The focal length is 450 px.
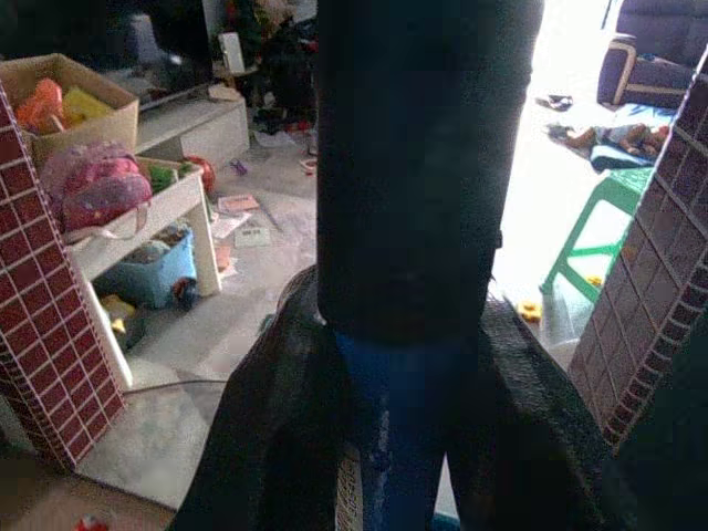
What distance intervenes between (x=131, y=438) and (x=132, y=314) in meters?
0.325

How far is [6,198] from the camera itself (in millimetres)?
692

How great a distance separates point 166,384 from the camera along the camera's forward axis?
1123 millimetres

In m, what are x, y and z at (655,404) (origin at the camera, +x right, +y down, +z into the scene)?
(0.305, 0.145, 0.450)

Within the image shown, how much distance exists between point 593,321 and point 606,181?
2.667 feet

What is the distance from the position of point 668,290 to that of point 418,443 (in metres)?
0.447

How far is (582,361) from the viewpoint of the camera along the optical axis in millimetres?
588

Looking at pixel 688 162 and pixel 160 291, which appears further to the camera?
pixel 160 291

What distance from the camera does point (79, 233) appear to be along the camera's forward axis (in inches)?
35.75

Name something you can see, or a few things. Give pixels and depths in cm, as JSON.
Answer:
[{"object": "blue handle", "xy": [397, 420], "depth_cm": 7.1}]

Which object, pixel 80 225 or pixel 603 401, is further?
pixel 80 225

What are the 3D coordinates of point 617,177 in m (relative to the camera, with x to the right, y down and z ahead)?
(0.720, -0.230, 1.216)

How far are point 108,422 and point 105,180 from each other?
0.539 m

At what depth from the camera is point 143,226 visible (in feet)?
3.353

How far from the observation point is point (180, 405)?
1.071 meters

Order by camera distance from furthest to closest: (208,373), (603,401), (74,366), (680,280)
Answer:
1. (208,373)
2. (74,366)
3. (603,401)
4. (680,280)

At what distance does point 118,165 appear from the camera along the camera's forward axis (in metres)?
0.980

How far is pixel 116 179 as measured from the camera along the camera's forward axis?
3.179ft
